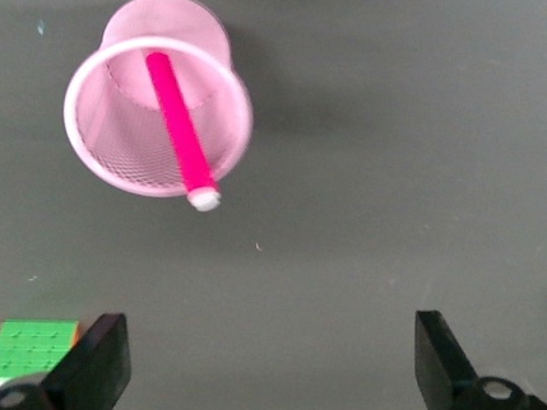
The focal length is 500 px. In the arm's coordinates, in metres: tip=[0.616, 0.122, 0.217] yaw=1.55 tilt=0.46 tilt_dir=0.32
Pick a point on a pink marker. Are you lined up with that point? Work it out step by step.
Pink marker: pixel (200, 185)
Spot straight below the gripper: (237, 92)
Offset right in the picture: about -0.025 m
Offset up in the picture: about -0.005 m
Picture right, in the arm's axes = (cos(yaw), sin(yaw)) = (cos(1.55), sin(1.55)) = (0.021, 1.000)
Picture up, in the arm's axes = (-sin(yaw), cos(yaw)) = (-1.000, 0.021)
Move = offset right * picture right + offset up * picture up = -0.025 * (0.021, 1.000) + (-0.005) * (-1.000, 0.021) = (0.004, -0.025) m
Target = tip + move = (0.616, 0.122) + (0.004, -0.025) = (0.620, 0.097) m
Length of the move = sqrt(0.004^2 + (-0.025)^2) = 0.025 m
Lined up (within 0.02 m)? 0.025 >= 0.02, so no
